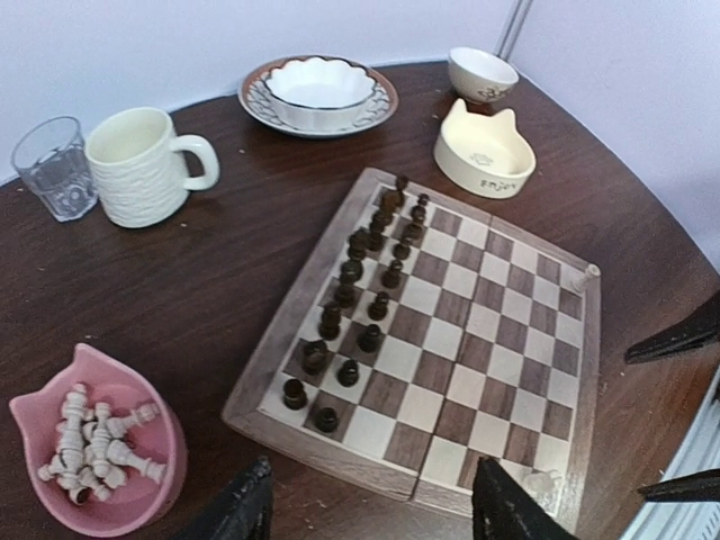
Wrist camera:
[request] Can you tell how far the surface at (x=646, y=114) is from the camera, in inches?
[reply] ~21.4in.
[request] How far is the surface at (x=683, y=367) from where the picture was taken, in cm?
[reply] ~35.5cm.
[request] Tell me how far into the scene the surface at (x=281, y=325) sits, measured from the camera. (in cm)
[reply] ~28.4cm.
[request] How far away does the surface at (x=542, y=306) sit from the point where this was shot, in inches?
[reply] ~13.2in.
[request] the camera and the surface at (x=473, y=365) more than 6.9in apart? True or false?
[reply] True.
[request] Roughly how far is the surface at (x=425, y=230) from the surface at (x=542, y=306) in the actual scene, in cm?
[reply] ~13.4cm.
